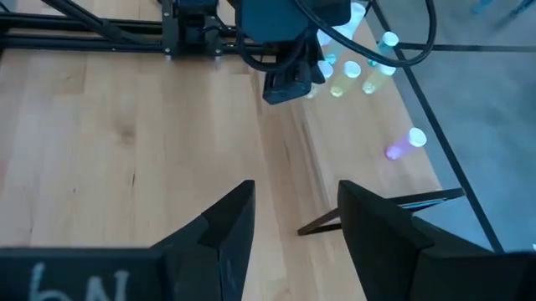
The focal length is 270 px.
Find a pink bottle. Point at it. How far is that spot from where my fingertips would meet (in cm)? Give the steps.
Where the fingertips would meet: at (292, 194), depth ≈ 10.9 cm
Pink bottle: at (414, 140), depth ≈ 37.3 cm
Ahead = object depth − fingertip depth = 37.3 − 10.9 = 26.4 cm
Right of the fingertips ≈ 19.5 cm
Down from the fingertips ≈ -3.0 cm
Straight-line distance = √(ahead² + right² + down²) = √(26.4² + 19.5² + (-3.0)²) = 33.0 cm
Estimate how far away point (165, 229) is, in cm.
44.1
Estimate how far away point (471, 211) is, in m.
1.703
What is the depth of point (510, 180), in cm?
189.3
